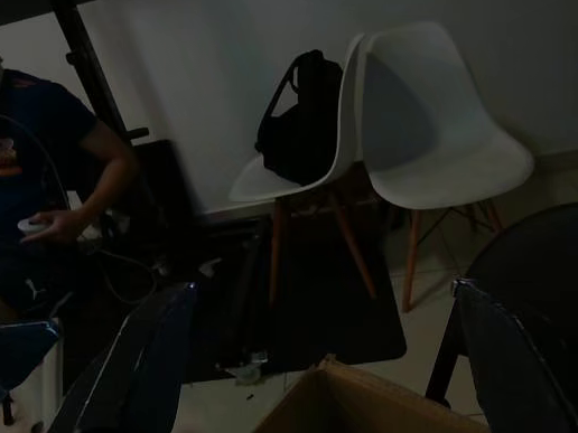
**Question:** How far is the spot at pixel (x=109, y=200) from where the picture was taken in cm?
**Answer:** 116.6

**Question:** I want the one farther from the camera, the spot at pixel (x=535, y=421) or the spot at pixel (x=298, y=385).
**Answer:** spot at pixel (x=298, y=385)

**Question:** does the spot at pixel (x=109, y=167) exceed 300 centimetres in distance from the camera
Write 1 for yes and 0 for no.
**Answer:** 0

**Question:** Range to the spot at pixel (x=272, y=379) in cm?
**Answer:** 118.6

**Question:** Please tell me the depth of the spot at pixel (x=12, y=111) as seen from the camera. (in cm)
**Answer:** 104.8

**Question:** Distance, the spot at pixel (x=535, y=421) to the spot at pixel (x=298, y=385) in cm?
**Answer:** 39.6

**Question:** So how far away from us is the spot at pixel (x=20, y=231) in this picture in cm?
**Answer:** 106.3

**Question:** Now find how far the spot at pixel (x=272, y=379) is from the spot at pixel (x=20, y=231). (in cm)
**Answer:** 71.5

